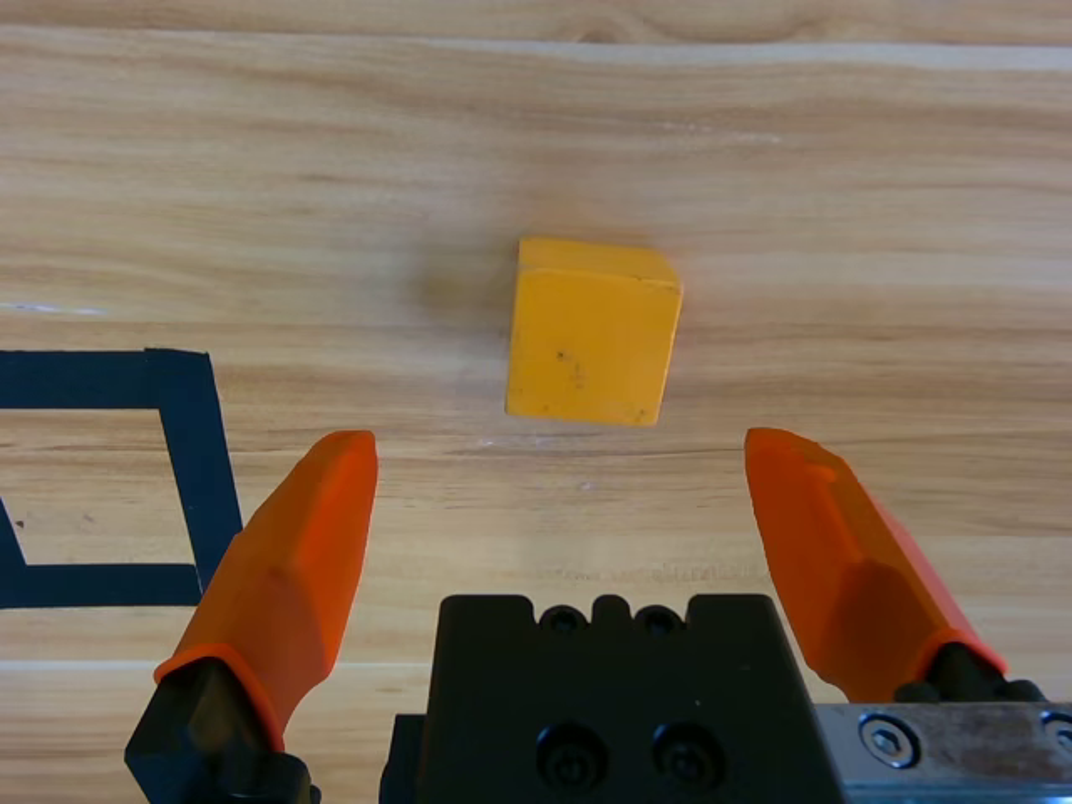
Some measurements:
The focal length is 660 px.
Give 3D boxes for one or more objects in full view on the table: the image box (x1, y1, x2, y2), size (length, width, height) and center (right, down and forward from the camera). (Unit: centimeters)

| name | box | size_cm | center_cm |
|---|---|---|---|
| yellow wooden block | [506, 238, 682, 425] | [4.1, 4.0, 3.9] | [1.4, -2.2, 18.2] |

